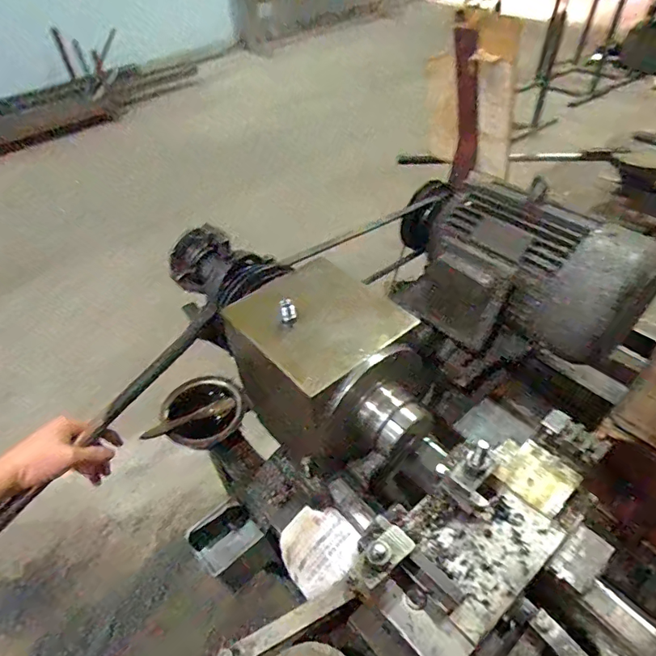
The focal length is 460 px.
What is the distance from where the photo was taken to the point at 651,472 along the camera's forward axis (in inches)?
22.59

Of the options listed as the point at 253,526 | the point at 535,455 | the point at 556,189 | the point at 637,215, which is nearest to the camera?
the point at 535,455

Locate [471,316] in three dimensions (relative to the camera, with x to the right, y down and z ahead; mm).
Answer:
(223, -17, 716)

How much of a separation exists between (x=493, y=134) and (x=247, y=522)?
2.637ft

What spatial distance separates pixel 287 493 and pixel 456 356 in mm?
342

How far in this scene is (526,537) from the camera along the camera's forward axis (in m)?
0.427

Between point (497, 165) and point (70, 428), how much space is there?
84.8 centimetres

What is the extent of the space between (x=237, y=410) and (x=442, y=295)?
373 mm

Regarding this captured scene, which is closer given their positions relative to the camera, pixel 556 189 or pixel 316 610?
pixel 316 610

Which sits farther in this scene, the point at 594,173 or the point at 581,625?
the point at 594,173

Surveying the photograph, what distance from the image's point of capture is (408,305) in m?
0.736

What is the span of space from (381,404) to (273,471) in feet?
1.014

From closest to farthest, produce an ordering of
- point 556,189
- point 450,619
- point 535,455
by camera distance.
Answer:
point 450,619 → point 535,455 → point 556,189

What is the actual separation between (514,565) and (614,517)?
0.875 feet

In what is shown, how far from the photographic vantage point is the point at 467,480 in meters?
0.432

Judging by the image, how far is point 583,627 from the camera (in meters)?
0.447

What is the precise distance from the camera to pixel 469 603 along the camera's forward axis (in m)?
0.389

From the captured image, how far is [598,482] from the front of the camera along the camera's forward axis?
1.953ft

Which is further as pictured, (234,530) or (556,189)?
(556,189)

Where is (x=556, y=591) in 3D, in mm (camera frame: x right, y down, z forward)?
(231, 267, 457)

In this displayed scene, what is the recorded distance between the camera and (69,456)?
491 millimetres

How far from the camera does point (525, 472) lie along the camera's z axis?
51.2 centimetres

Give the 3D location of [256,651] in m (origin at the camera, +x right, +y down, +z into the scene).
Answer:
(-0.062, 0.285, 0.394)
